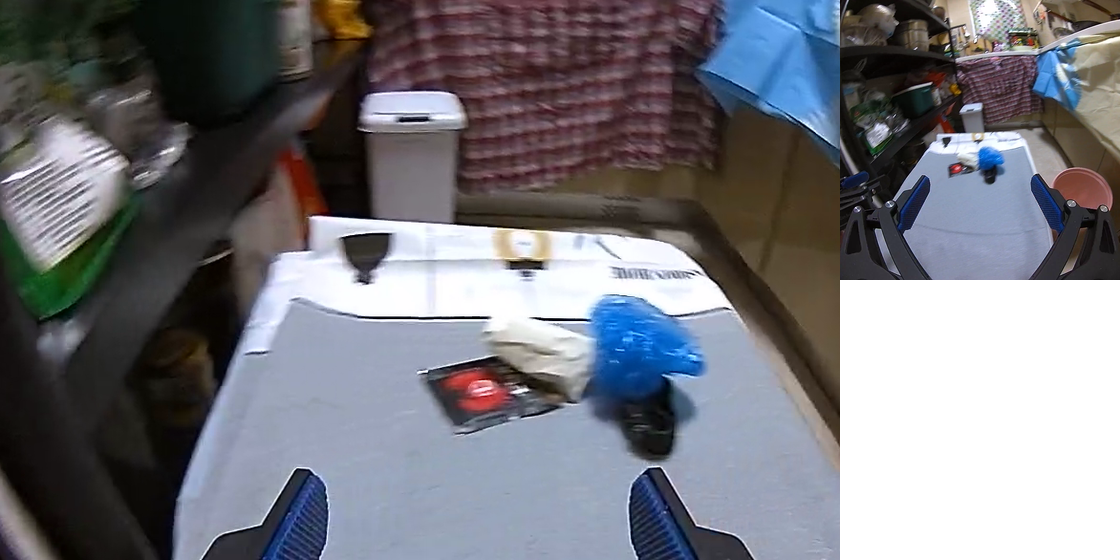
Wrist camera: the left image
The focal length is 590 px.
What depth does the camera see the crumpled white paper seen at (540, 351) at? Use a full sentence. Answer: The z-distance from the camera to the crumpled white paper seen at (540, 351) is 44.8 cm.
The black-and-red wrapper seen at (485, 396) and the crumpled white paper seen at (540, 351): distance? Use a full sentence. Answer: The distance of the black-and-red wrapper seen at (485, 396) from the crumpled white paper seen at (540, 351) is about 5.4 cm.
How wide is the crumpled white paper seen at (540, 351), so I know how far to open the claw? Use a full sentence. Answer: The crumpled white paper seen at (540, 351) measures 4.5 cm across.
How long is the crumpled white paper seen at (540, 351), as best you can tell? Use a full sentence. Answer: At its longest, the crumpled white paper seen at (540, 351) measures roughly 8.8 cm.
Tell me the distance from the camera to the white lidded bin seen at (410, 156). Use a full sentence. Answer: In camera coordinates, the white lidded bin seen at (410, 156) has a depth of 108.1 cm.
